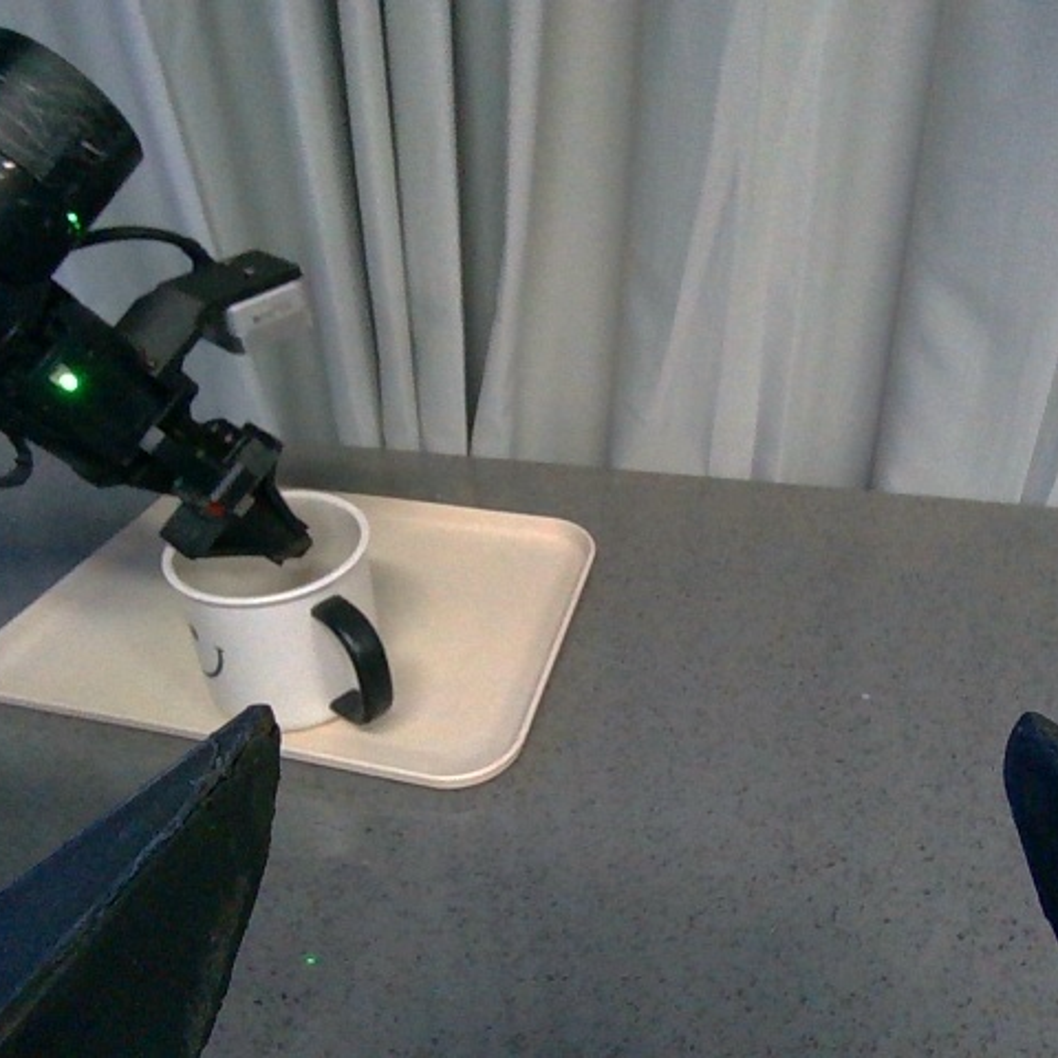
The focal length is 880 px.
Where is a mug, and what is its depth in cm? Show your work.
Position in the image: (285, 633)
Edge pixels: (190, 627), (374, 600)
Span in the image = √((374 - 190)² + (627 - 600)²) = 186 px
Real span ≈ 8.4 cm
Distance = focal length × real span / span in the image = 880 × 8.4 / 186 = 39.7 cm
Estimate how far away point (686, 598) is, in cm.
53.2
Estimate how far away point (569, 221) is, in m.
0.58
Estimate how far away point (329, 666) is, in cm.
41.4
